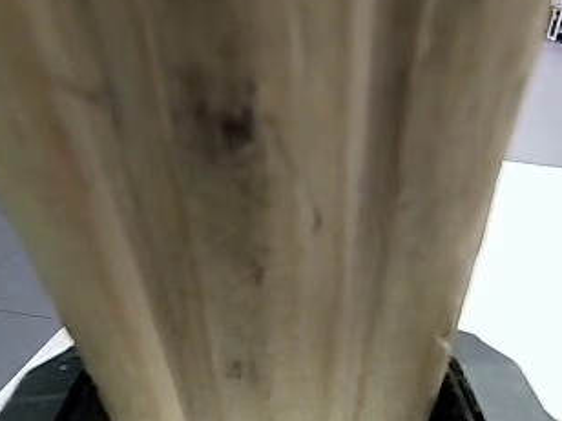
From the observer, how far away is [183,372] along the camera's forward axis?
0.06 metres

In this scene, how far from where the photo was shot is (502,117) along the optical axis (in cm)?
5.3

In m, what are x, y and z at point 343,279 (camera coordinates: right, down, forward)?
(0.006, 0.007, 0.055)

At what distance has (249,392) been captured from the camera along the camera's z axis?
0.06 metres

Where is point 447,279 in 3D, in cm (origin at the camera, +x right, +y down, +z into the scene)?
(1.7, 0.7, 5.8)

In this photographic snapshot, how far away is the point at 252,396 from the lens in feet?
0.20

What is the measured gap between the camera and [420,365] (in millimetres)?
63

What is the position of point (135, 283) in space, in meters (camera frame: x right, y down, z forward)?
(-0.015, 0.007, 0.055)

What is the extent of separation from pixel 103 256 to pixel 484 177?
0.123 feet

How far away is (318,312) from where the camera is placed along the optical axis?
5.7cm

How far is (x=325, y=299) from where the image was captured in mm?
56

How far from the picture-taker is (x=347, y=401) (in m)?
0.06

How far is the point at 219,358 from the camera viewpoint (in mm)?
59
